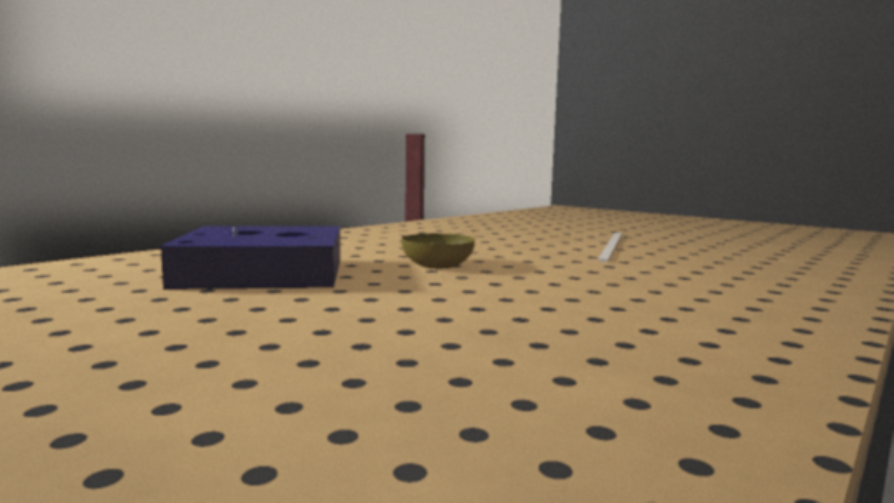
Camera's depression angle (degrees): 10
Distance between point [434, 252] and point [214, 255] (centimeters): 22.3
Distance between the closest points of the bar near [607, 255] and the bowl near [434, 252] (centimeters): 16.3
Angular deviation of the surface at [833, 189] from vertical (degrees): 0
